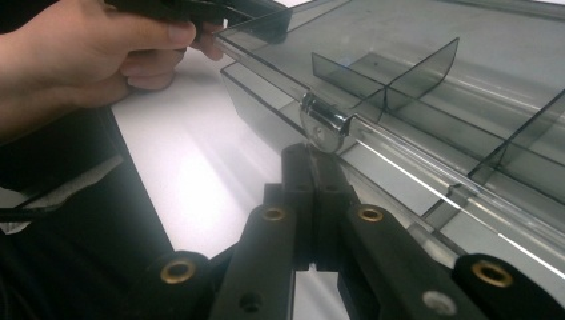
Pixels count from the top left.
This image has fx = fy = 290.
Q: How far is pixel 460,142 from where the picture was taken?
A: roughly 146 mm
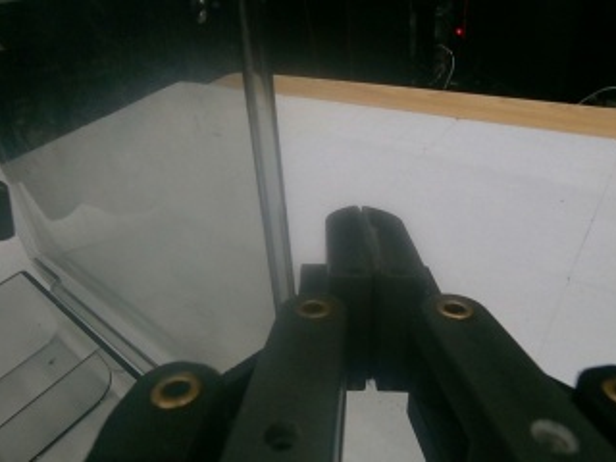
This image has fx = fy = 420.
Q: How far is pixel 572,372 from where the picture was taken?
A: roughly 161 mm
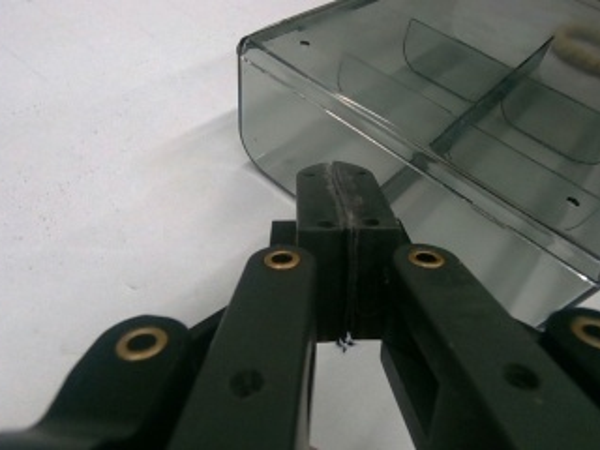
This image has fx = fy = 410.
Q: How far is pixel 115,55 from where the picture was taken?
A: roughly 199 mm
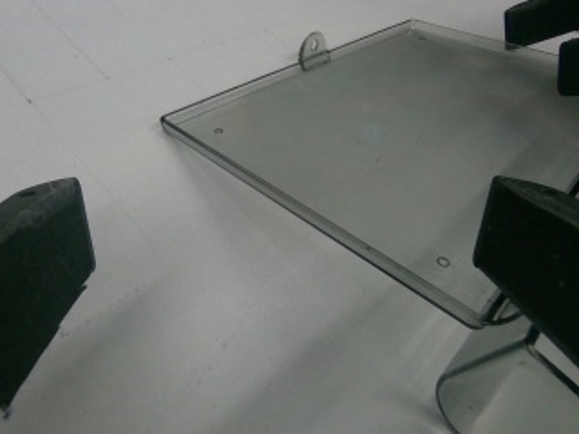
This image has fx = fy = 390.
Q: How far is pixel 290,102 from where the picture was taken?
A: roughly 176 mm
